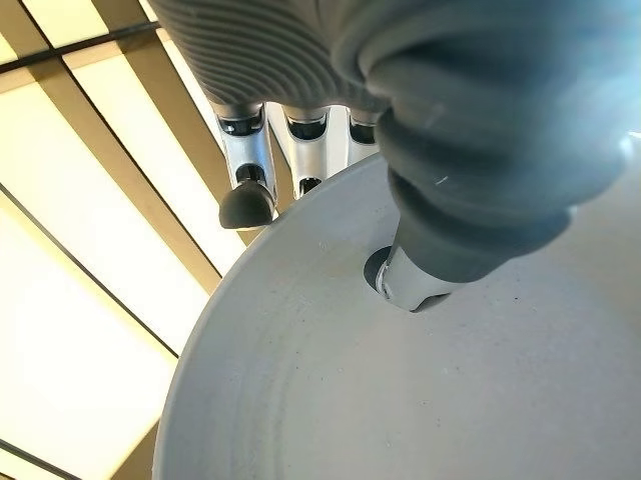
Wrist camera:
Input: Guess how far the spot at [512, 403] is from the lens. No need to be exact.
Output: The depth is 10 cm.
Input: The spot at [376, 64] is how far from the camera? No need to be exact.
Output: Around 4 cm.
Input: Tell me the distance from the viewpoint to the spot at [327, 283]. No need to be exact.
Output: It's roughly 10 cm from the lens.
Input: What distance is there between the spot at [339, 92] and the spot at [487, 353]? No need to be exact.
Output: That's roughly 9 cm.
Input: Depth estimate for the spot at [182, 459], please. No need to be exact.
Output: About 8 cm from the camera.
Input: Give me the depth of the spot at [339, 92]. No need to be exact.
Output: It's roughly 6 cm from the lens.
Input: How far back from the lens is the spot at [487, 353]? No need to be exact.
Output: Roughly 10 cm.
